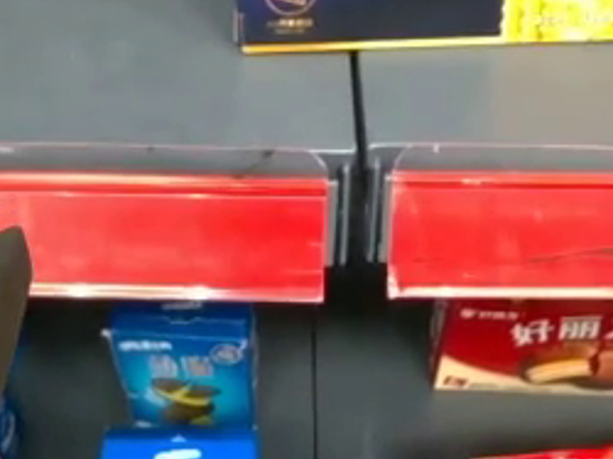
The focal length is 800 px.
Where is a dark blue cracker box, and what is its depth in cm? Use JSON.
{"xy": [182, 347], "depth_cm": 54.7}
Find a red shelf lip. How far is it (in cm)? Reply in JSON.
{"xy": [503, 234], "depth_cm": 24.0}
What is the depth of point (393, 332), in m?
0.685
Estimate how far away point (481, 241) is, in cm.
24.1
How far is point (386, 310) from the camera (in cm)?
69.7
